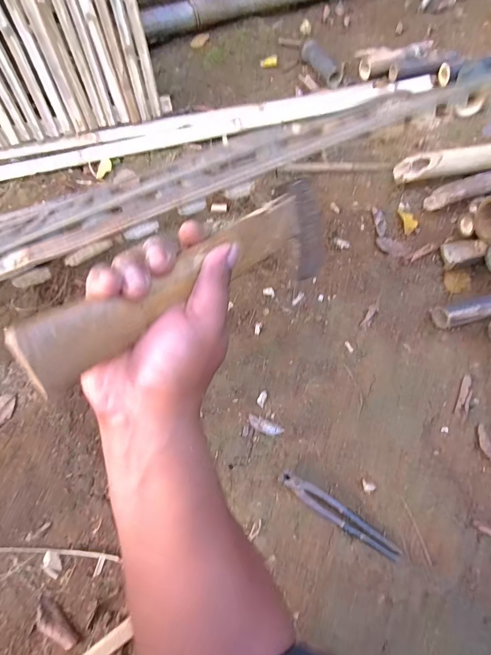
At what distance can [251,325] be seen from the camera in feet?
2.590

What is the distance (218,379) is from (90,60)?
102.6cm

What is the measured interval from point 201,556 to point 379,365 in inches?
23.28

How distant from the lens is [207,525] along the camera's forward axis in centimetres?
22.8

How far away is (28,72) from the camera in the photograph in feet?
3.411

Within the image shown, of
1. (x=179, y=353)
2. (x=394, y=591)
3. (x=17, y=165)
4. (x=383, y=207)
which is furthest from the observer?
(x=17, y=165)

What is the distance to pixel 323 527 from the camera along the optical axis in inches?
23.30

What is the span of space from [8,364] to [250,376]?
1.703 feet

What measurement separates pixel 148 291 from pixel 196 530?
0.486 ft

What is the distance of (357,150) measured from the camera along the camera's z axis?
1.058 metres

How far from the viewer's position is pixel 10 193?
3.489ft

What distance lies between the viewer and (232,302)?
82.2 cm

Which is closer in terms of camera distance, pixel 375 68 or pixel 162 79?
pixel 375 68

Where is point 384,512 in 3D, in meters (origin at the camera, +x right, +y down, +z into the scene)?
(0.235, 0.312, 0.608)

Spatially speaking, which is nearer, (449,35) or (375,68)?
(375,68)

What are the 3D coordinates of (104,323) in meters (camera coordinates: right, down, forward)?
(-0.076, -0.002, 0.195)

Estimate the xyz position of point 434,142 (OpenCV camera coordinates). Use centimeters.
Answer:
(55.9, -54.8, 106.5)

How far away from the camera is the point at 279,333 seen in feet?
2.543

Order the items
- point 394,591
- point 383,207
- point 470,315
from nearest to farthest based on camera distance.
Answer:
point 394,591 → point 470,315 → point 383,207

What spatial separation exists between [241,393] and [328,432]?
0.182 m

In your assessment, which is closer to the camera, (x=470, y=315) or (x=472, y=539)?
(x=472, y=539)

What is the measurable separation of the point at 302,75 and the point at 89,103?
74.7 cm

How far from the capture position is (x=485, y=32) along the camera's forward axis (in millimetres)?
1437
